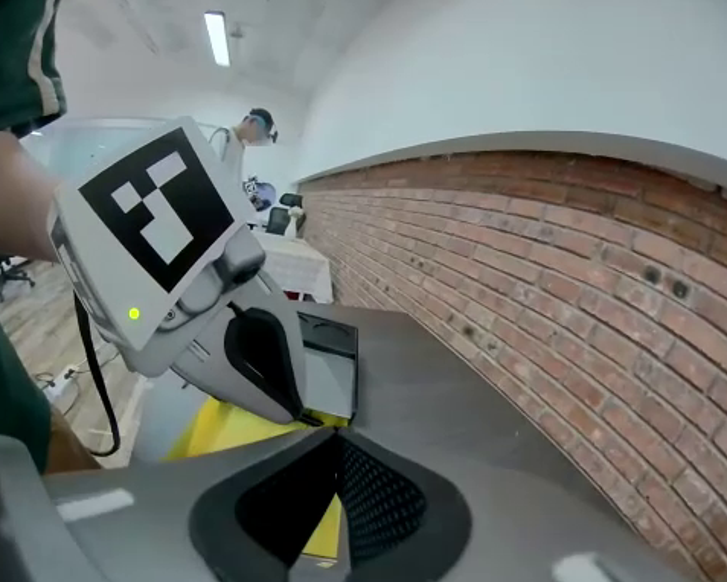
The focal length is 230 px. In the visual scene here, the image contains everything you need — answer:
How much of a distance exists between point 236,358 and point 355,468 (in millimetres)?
104

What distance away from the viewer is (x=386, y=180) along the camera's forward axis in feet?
4.310

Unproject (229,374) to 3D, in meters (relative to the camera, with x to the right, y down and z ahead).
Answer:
(-0.083, 0.051, 0.123)

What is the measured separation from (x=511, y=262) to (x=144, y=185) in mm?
784

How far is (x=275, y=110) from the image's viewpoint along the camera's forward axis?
128.50 inches

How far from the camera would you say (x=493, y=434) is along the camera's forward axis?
0.415 m

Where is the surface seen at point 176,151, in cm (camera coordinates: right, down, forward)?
(-9.4, -7.5, 8.9)

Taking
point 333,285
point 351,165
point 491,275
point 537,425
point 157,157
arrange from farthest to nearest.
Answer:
point 333,285
point 351,165
point 491,275
point 537,425
point 157,157

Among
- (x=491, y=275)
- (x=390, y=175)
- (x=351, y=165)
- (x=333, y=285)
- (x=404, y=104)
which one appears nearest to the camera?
(x=491, y=275)

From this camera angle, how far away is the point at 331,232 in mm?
1994

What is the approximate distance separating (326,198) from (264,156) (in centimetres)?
212.2

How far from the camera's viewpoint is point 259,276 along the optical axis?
15.4cm

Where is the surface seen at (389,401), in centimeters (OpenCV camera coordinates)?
(5.6, 22.5, 44.1)

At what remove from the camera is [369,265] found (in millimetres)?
1356

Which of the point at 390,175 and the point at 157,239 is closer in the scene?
the point at 157,239

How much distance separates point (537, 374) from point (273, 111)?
4668 millimetres

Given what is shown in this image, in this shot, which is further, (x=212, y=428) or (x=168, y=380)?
(x=168, y=380)

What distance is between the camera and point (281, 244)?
169.1 cm

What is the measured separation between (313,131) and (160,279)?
343.9 cm

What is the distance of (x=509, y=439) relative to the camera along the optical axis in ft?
1.346

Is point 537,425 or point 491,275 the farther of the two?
point 491,275

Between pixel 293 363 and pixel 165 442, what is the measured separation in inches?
10.23

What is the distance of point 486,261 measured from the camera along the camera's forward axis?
716 millimetres
